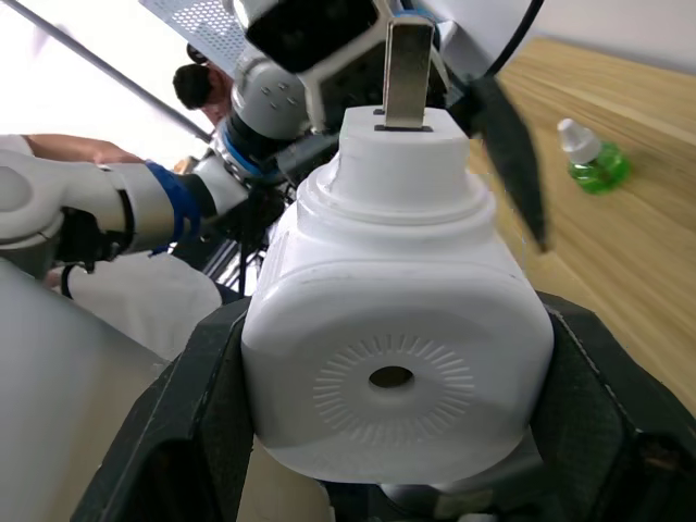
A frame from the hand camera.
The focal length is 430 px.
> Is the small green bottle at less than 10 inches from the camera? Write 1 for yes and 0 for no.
0
